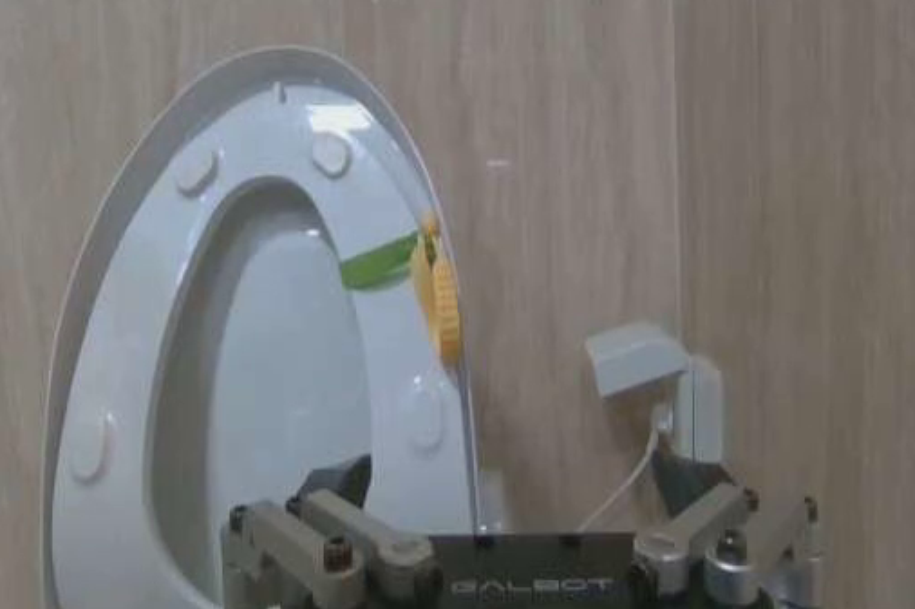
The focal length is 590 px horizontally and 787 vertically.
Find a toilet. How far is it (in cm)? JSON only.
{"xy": [255, 338], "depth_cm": 55.9}
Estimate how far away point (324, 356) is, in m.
0.55
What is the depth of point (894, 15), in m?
0.37
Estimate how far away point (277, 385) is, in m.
0.56
